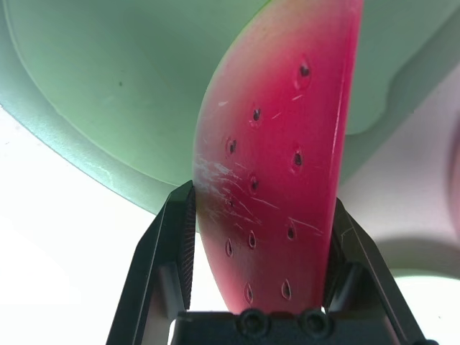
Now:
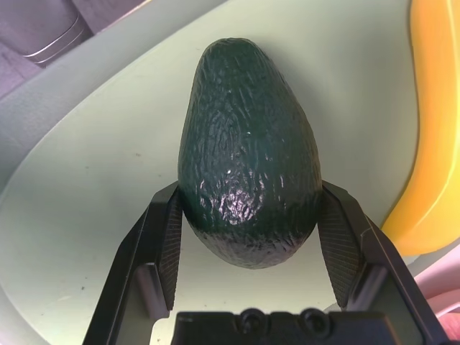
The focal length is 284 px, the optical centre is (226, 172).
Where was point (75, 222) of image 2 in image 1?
[96, 15]
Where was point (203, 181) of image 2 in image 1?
moved
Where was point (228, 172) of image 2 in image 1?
moved
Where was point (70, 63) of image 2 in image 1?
out of view
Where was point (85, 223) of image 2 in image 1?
[106, 14]
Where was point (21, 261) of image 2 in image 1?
[61, 77]
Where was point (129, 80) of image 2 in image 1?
out of view
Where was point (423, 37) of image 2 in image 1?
out of view
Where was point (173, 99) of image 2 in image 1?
out of view
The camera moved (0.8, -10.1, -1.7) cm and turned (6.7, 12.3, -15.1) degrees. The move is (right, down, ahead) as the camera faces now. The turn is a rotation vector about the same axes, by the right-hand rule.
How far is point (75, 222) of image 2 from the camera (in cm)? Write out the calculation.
Same point in image 1: (96, 15)
Lens distortion: small
Without the rotation = (96, 15) rotated by (-6.7, -12.3, 15.1) degrees = (72, 4)
Parallax in y = 4 - 222 = -218 px
Pixels from centre = 4 - 172 = -168 px
Depth = (focal length * move down - pixels from centre * move ahead) / parallax = (284 * (-10.1) - (-168) * (-1.7)) / (-218) = (-2868.4 - 285.6) / (-218) = -3154 / (-218) = 14.5 cm
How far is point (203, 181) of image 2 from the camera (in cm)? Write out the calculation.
Same point in image 1: it moved, so can't triangulate
Depth: about 10.0 cm
